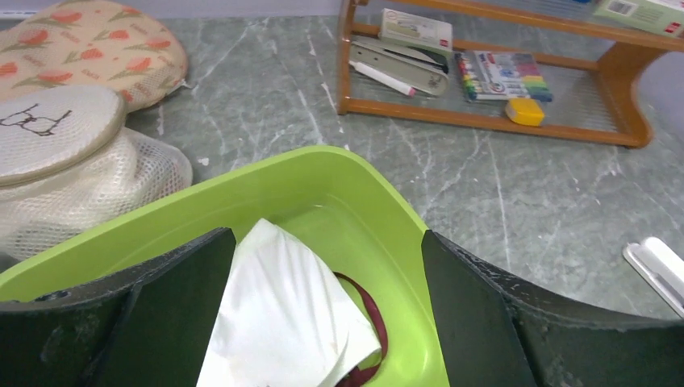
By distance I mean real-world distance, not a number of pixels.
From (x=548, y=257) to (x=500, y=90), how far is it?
257 mm

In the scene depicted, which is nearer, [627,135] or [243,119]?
[243,119]

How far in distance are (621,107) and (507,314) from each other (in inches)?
27.16

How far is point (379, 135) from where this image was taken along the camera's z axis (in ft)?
1.584

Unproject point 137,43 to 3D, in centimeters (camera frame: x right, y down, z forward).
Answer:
(-25.5, -19.2, 43.2)

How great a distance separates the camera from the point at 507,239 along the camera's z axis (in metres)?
0.436

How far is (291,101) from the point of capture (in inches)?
19.08

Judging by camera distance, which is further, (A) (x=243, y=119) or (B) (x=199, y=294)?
(A) (x=243, y=119)

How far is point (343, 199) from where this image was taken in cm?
39.4

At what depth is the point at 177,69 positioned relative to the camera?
1.434ft

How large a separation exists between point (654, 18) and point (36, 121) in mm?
682

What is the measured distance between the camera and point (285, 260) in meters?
0.327

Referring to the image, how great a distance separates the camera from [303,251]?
0.342 metres

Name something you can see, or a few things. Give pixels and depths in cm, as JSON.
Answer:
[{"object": "dark red strap", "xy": [375, 315], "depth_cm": 35.1}, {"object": "white cloth", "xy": [283, 323], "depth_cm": 29.0}]

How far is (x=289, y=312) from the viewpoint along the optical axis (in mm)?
301

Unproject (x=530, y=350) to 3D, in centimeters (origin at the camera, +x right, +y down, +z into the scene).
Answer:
(3.6, 2.9, 6.5)

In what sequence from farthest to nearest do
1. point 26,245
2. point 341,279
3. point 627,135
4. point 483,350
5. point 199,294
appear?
point 627,135 > point 341,279 > point 26,245 > point 199,294 > point 483,350

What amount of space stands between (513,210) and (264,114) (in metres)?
0.354
